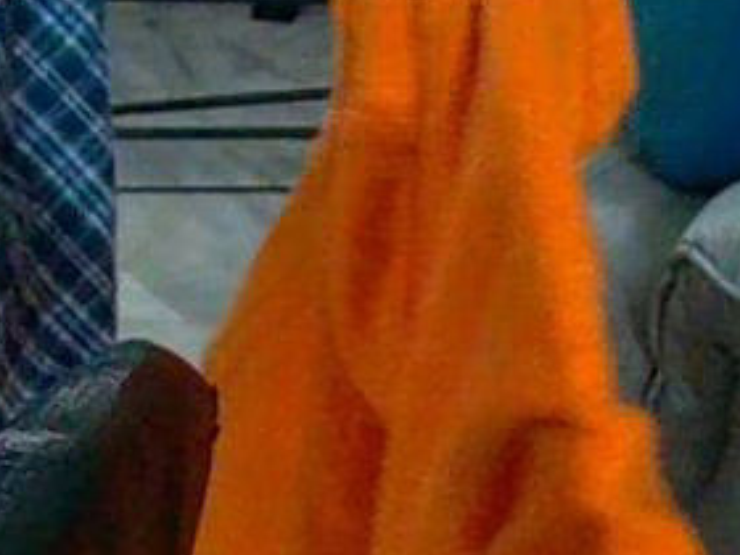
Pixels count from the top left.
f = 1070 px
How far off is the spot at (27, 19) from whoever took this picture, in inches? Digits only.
14.5
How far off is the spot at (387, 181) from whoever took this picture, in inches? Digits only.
6.9
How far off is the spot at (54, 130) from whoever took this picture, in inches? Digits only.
15.0
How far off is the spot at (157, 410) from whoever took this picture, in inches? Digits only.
3.5
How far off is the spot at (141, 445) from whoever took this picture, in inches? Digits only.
3.2
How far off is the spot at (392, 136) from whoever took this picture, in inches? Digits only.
6.8
